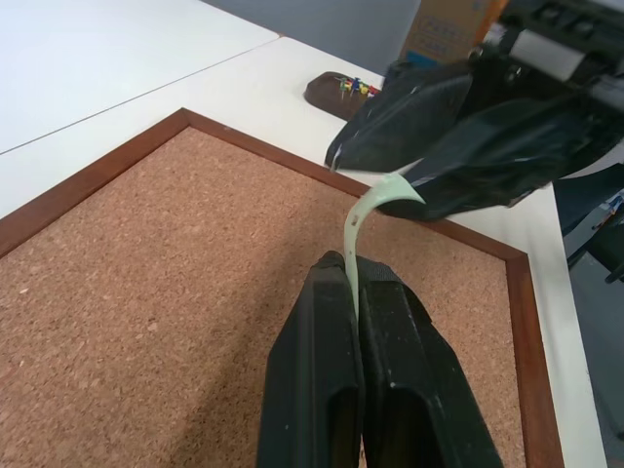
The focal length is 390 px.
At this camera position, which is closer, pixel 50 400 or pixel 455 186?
pixel 455 186

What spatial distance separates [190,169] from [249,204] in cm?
4.8

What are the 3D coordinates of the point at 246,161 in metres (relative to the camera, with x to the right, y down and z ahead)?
(-0.048, -0.054, 0.279)

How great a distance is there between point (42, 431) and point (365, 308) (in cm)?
13.1

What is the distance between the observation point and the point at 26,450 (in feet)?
0.411

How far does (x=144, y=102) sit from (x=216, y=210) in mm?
155

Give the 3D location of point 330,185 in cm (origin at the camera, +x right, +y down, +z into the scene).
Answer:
(1.3, -3.7, 28.5)

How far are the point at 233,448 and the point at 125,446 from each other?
0.038m

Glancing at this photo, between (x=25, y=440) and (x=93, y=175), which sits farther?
(x=93, y=175)

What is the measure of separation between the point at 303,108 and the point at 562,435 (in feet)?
1.115

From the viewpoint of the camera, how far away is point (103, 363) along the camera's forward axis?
151 millimetres

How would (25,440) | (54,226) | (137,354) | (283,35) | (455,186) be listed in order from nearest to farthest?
1. (455,186)
2. (25,440)
3. (137,354)
4. (54,226)
5. (283,35)

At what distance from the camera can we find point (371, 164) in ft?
0.320

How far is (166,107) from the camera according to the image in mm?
324

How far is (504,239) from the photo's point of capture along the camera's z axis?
0.312 meters

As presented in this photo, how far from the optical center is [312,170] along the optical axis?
0.292m

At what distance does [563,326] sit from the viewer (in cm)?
25.8

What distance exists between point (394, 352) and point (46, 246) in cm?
18.6

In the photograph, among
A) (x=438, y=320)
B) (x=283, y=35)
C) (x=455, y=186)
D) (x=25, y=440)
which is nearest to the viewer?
(x=455, y=186)

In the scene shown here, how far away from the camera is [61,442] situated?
0.425 ft

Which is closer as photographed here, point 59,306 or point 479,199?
point 479,199

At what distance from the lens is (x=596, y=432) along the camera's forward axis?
7.96 inches

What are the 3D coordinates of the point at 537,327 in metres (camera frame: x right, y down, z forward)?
(0.137, 0.055, 0.231)
